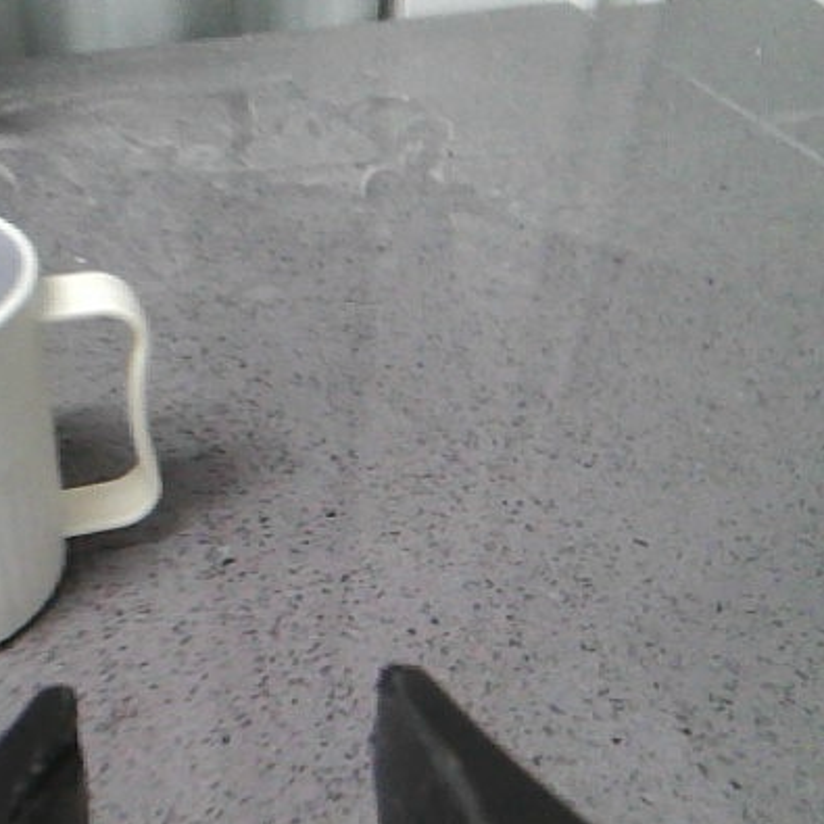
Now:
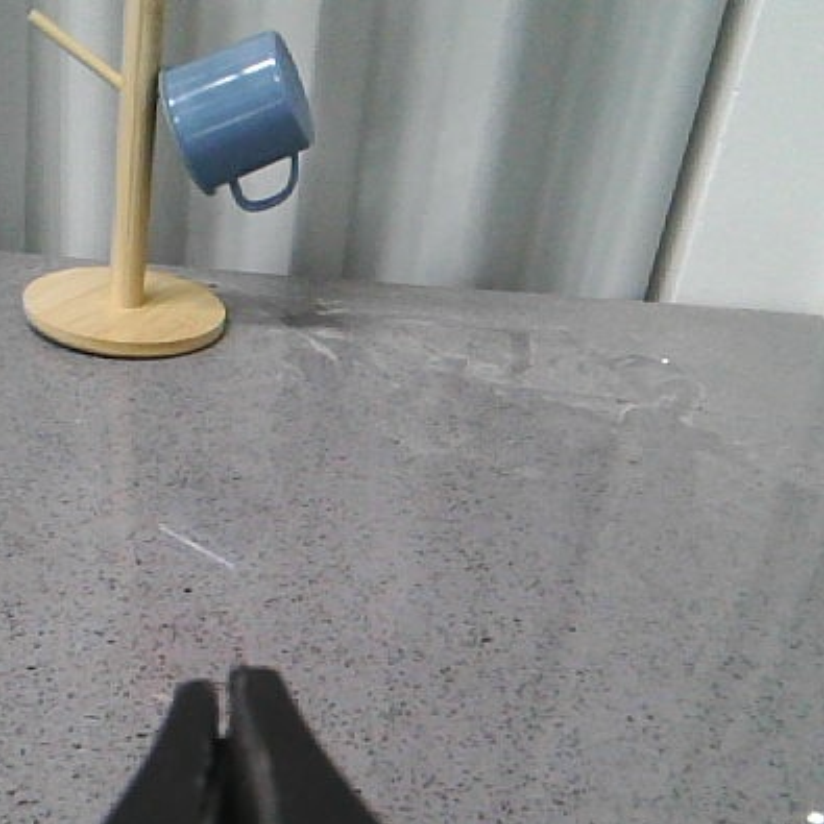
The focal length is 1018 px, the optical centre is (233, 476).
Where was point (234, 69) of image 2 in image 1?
out of view
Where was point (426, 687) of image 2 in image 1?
[157, 658]
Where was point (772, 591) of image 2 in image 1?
[555, 392]
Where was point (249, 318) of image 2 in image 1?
out of view
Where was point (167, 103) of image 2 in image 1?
out of view
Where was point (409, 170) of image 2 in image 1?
out of view
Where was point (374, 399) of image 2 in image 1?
[66, 229]
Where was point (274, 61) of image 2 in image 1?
out of view
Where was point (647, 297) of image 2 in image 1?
[379, 14]
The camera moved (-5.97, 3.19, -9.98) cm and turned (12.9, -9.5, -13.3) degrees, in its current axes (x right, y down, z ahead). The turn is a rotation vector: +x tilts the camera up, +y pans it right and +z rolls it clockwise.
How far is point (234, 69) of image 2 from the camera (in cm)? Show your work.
Same point in image 1: out of view, so can't triangulate
Estimated depth: about 53.7 cm
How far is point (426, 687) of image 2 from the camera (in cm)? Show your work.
Same point in image 1: (157, 658)
Lens distortion: small
Without the rotation = (157, 658) rotated by (-12.9, 9.5, 13.3) degrees = (256, 902)
Parallax in y = 902 - 687 = 215 px
Pixels from centre = 902 - 476 = 426 px
Depth = (focal length * move down - pixels from centre * move ahead) / parallax = (1018 * 3.19 - 426 * (-9.98)) / 215 = (3247.42 - (-4251.48)) / 215 = 7498.9 / 215 = 34.9 cm
